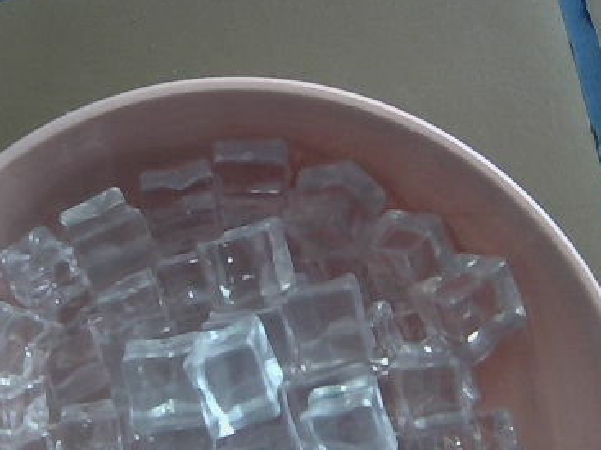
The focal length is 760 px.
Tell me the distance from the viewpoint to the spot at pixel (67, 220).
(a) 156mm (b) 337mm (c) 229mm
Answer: (c) 229mm
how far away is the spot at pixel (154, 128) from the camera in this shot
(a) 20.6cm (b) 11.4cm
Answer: (a) 20.6cm
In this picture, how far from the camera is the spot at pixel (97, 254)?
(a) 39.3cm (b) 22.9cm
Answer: (b) 22.9cm
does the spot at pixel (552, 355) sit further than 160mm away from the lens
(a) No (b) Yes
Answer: (b) Yes
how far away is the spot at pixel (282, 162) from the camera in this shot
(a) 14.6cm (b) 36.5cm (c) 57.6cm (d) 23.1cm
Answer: (d) 23.1cm
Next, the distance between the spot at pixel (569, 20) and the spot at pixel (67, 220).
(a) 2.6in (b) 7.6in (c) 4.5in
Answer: (b) 7.6in
